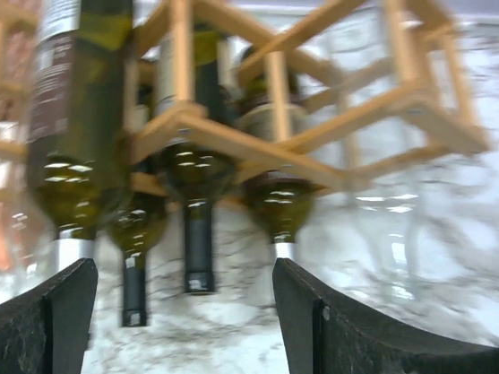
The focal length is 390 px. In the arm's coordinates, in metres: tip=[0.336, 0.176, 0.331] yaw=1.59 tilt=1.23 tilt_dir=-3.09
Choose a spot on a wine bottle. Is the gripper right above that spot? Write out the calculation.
Wine bottle: pixel (196, 169)
Spot straight below the gripper: (227, 329)
Gap right in the picture ≈ -0.013 m
Gap up in the picture ≈ 0.112 m
Picture right, in the arm's axes = (cos(yaw), sin(yaw)) = (cos(1.59), sin(1.59)) = (-0.019, 1.000)
Picture up, in the arm's axes = (-sin(yaw), cos(yaw)) = (-1.000, -0.019)
Move = gap right * picture right + gap up * picture up = -0.013 * (-0.019, 1.000) + 0.112 * (-1.000, -0.019) = (-0.112, -0.015) m
Target = tip + move = (0.336, 0.176) + (-0.112, -0.015) = (0.224, 0.161) m
Length of the move = sqrt((-0.112)^2 + (-0.015)^2) = 0.113 m
Lined up (within 0.02 m)? 0.113 >= 0.02, so no
